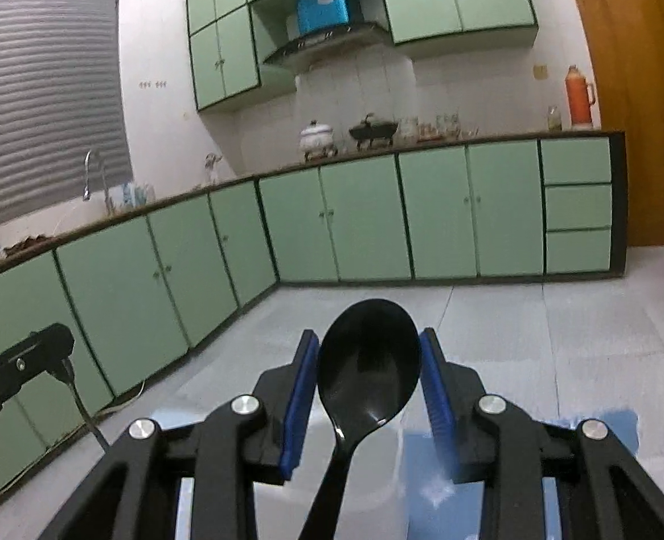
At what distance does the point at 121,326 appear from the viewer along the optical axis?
133.2cm

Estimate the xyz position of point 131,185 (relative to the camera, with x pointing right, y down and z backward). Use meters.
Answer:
(-1.279, -0.507, -1.896)

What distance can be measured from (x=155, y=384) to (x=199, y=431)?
1698 mm

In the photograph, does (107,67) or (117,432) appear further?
(107,67)

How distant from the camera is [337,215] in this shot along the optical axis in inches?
79.09

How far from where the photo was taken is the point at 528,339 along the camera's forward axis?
4.017 ft

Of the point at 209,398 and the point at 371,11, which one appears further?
the point at 371,11

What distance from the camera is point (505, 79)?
1729 mm

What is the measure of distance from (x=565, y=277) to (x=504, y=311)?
0.451 metres

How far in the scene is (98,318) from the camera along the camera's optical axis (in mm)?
1241

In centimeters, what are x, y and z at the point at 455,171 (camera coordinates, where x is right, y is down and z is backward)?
(61.0, -48.7, -161.2)

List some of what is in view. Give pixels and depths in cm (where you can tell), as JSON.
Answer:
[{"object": "blue mat", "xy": [622, 426], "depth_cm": 25.8}, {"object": "black plastic spoon", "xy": [368, 361], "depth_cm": 11.2}, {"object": "white container", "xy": [374, 509]}]

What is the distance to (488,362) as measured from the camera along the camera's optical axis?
1.171m

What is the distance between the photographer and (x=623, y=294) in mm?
1257

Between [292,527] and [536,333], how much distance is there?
4.416ft

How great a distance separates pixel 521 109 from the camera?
5.773 feet

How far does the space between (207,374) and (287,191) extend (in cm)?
117.6

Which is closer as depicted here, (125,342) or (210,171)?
(125,342)
